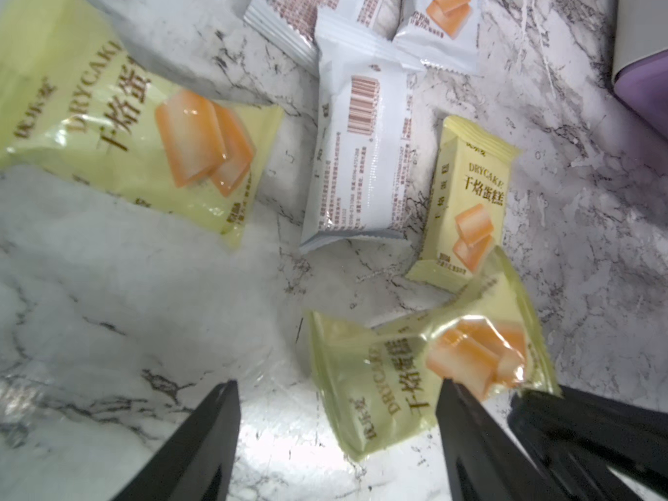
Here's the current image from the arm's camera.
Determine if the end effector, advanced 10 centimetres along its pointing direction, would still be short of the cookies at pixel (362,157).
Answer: nope
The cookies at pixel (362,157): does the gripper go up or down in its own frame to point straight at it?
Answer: Go up.
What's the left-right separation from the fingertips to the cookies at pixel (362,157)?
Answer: I'd say 1.1 centimetres to the right.
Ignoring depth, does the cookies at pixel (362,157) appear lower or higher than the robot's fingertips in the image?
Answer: The cookies at pixel (362,157) is higher in the image.
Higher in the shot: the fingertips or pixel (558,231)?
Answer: In the shot, pixel (558,231) appears higher than the fingertips.
